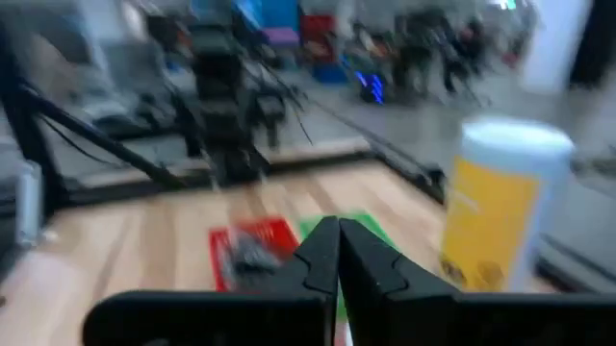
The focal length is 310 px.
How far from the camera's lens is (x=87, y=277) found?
45.2 centimetres

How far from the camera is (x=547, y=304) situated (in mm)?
35

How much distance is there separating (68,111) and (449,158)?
309.9cm

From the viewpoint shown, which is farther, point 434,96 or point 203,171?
point 434,96

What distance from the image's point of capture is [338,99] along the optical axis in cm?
530.3

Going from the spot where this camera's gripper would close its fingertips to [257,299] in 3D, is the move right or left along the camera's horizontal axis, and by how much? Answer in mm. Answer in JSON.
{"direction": "left", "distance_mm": 16}

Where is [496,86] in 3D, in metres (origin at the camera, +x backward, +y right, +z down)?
(-4.962, 3.009, -1.417)

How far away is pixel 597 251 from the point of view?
1.79m

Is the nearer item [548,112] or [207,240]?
[207,240]

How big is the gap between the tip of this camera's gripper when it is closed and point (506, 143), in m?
0.29

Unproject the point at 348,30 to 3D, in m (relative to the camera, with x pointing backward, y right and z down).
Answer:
(-5.100, 0.670, -2.363)

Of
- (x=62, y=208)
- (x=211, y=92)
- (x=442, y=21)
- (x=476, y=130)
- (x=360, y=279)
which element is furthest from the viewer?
(x=442, y=21)

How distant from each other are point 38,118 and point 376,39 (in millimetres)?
5104

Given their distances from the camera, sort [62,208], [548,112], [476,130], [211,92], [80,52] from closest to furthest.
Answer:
[476,130], [211,92], [62,208], [80,52], [548,112]

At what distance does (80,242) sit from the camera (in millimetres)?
529

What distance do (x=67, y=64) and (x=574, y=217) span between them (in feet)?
14.78

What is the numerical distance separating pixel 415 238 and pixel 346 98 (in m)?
5.07

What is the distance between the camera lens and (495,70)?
15.976 ft

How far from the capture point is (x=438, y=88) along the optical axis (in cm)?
506.4

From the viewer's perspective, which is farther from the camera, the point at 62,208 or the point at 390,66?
the point at 390,66

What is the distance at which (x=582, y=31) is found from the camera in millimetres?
4154

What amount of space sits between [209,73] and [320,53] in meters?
5.37

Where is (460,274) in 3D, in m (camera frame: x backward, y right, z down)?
(-0.392, 0.192, 0.126)

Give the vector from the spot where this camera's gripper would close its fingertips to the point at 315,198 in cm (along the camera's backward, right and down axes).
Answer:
(-54.7, 0.5, 3.2)

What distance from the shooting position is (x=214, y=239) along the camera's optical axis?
0.44 meters

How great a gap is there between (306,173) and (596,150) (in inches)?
145.29

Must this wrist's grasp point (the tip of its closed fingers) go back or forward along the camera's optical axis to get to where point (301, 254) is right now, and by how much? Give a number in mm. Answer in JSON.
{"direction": "back", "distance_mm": 33}
